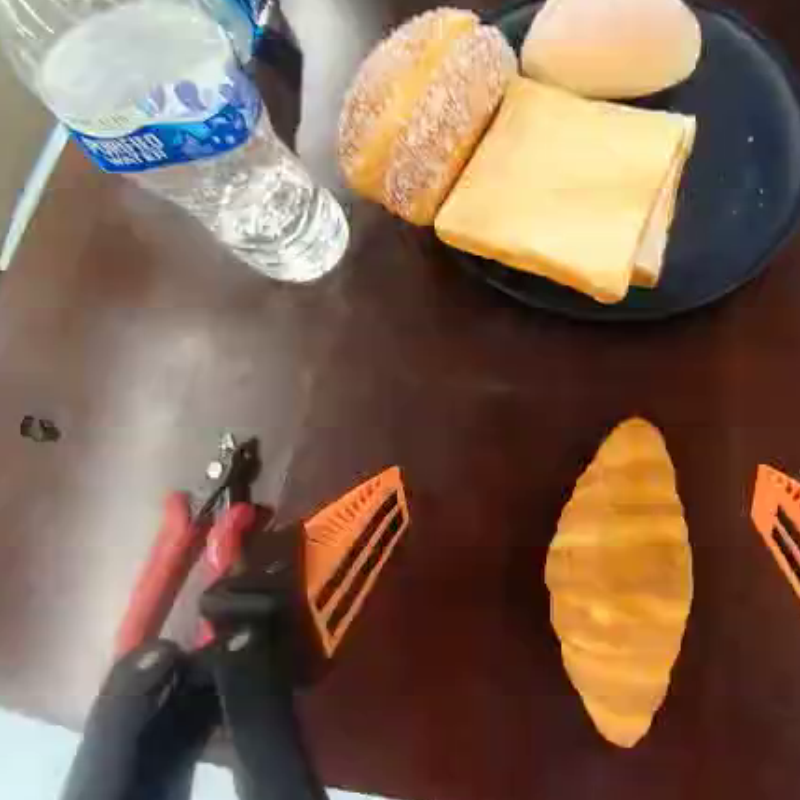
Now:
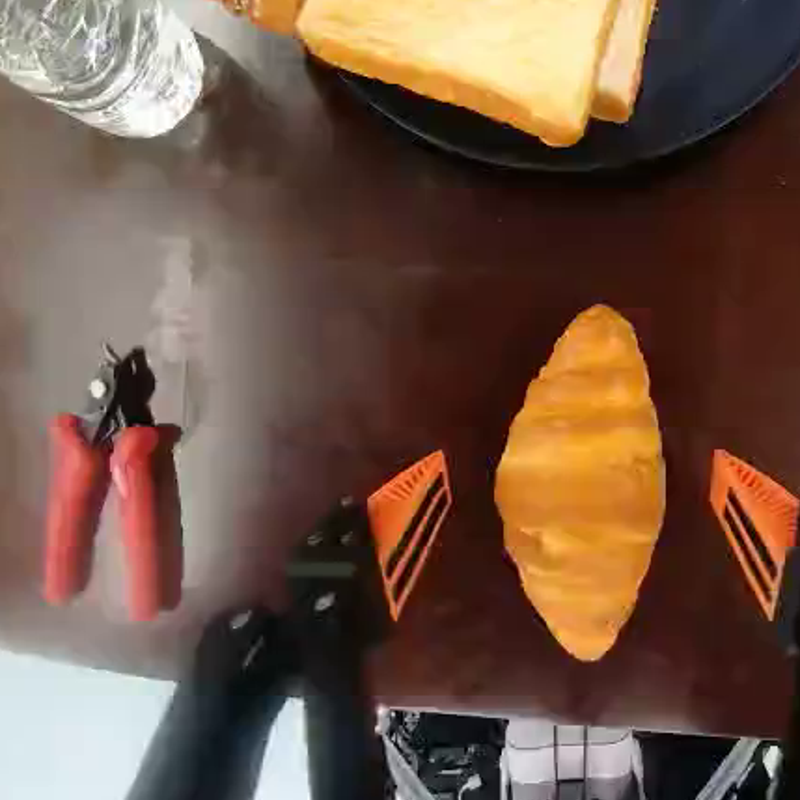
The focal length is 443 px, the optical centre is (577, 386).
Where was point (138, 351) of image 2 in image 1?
[254, 440]
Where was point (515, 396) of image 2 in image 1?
[565, 490]
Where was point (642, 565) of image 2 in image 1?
[674, 646]
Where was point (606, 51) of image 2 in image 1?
[642, 243]
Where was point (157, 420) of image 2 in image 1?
[256, 500]
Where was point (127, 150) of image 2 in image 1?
[279, 290]
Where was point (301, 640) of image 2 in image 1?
on the gripper
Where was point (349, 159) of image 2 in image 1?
[448, 306]
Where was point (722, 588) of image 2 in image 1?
[747, 681]
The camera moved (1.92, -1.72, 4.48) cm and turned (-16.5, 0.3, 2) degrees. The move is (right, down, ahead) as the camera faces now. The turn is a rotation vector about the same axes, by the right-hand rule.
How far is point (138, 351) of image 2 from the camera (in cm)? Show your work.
Match in image 1: (254, 440)
Lens distortion: too large to triangulate
Depth ≈ 19.8 cm
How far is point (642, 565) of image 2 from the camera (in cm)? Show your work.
Match in image 1: (674, 646)
Lens distortion: small
Without the rotation = (674, 646) rotated by (16.5, -0.3, -2) degrees = (667, 493)
Disparity in y = 493 − 565 = -72 px
Pixels from centre = 493 − 386 = 107 px
Depth = (focal length × move down − pixels from centre × move ahead) ÷ disparity = (443 × (-1.72) − 107 × 4.48) ÷ (-72) = (-761.96 − 479.36) ÷ (-72) = -1241.32 ÷ (-72) = 17.2 cm
